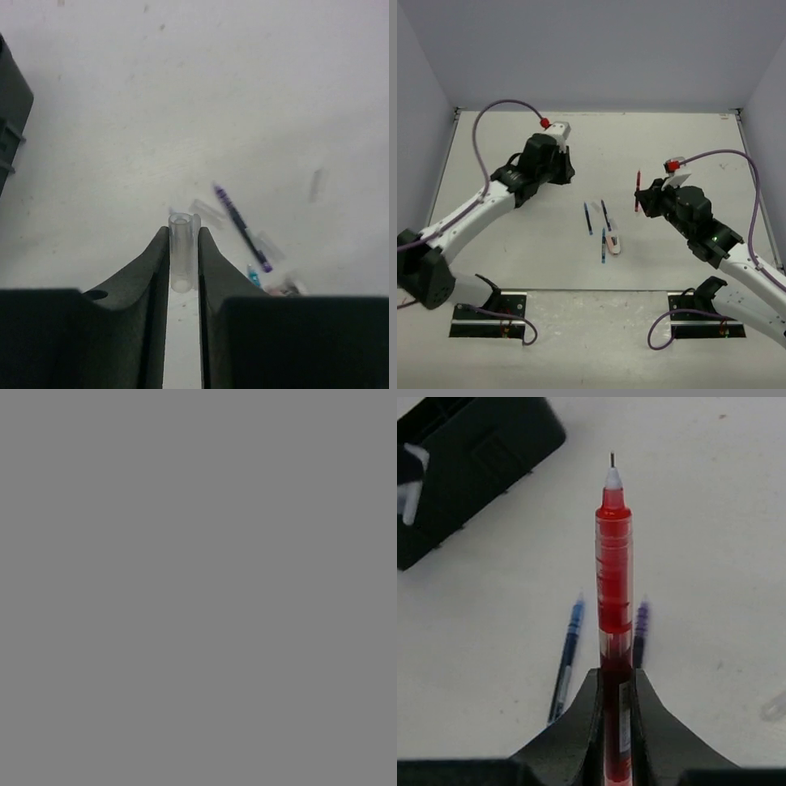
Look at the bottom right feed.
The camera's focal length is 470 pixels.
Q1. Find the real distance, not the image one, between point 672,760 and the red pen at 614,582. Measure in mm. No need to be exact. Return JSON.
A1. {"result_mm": 53}

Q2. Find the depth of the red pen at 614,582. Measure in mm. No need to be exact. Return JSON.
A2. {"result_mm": 123}

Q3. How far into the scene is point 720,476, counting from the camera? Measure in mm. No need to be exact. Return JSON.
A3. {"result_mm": 406}

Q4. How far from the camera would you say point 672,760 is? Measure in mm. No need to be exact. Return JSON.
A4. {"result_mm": 81}

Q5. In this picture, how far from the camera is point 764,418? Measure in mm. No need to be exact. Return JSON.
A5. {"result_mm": 412}

